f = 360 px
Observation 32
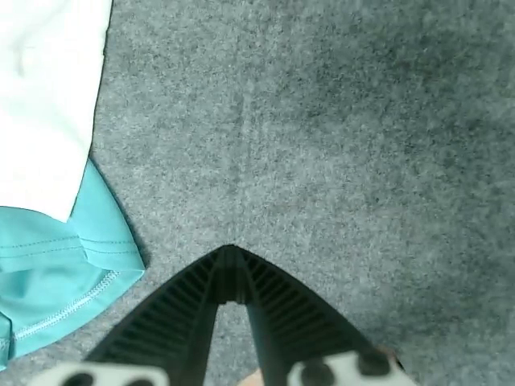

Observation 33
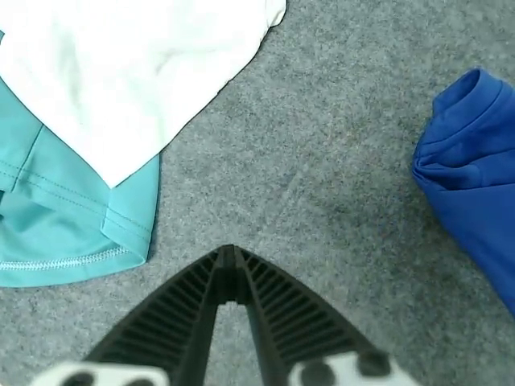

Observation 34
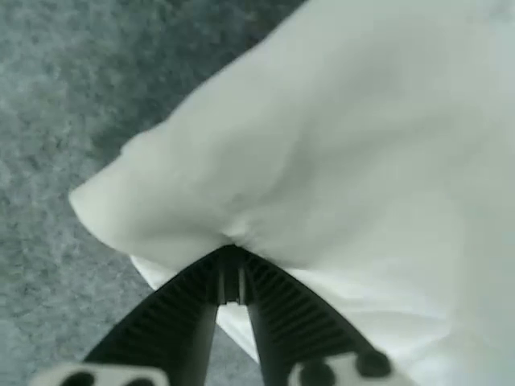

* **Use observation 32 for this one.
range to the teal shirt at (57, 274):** 24 centimeters
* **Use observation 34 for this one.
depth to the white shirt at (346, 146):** 13 centimeters
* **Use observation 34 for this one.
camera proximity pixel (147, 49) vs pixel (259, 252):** pixel (147, 49)
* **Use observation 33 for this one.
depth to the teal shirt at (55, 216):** 25 centimeters
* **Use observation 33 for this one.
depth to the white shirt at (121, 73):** 25 centimeters
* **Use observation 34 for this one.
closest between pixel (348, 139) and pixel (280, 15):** pixel (280, 15)
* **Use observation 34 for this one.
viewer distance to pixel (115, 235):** 13 centimeters
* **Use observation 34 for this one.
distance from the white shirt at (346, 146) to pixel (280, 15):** 5 centimeters
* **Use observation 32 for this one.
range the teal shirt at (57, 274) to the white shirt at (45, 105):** 11 centimeters
